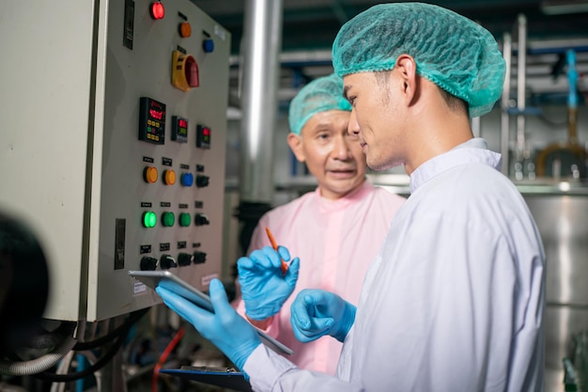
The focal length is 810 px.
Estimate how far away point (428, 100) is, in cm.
119.8
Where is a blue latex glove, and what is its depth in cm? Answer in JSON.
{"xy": [215, 321], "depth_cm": 119.3}
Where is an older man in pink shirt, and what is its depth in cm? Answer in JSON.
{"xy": [318, 224], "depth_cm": 169.5}
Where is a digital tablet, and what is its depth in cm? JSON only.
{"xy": [196, 299], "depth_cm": 120.8}
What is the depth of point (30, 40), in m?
1.332
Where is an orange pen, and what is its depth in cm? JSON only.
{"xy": [276, 249], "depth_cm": 148.0}
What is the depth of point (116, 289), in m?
1.336
